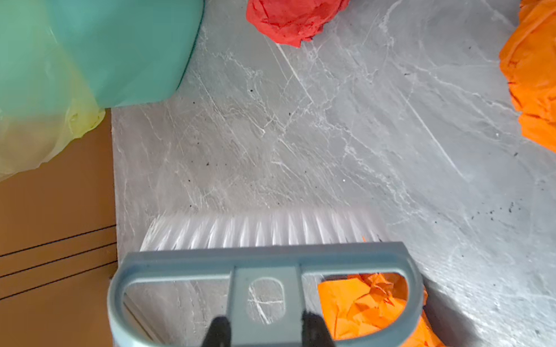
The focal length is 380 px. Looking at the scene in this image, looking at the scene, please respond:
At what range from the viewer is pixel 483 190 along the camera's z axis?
227mm

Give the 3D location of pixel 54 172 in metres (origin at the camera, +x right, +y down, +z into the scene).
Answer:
(-0.404, -0.004, 0.681)

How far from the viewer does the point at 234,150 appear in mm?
406

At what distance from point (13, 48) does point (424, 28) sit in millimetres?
300

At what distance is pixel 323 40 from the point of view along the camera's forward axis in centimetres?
29.4

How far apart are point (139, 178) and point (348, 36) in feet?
1.481

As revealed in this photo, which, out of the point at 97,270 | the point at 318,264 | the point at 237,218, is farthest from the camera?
the point at 97,270

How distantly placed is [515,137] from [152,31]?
0.334 metres

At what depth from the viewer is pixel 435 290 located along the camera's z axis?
263 mm

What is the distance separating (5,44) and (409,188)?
0.311m

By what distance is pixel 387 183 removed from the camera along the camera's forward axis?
274 mm

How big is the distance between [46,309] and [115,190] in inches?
9.54

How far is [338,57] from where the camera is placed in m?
0.287

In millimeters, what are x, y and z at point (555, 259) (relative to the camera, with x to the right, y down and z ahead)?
(143, 40, 209)

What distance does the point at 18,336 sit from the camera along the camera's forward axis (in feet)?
2.344

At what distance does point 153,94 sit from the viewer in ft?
1.491

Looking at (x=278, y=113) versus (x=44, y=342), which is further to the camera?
(x=44, y=342)

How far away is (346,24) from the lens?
27.5 cm

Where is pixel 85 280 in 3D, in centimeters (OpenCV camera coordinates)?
(-38.1, 19.2, 77.1)

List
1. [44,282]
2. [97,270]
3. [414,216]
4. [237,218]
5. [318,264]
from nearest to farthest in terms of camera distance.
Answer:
[318,264] → [237,218] → [414,216] → [44,282] → [97,270]

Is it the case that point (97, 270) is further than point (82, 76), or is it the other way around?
point (97, 270)

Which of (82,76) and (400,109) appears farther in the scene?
(82,76)
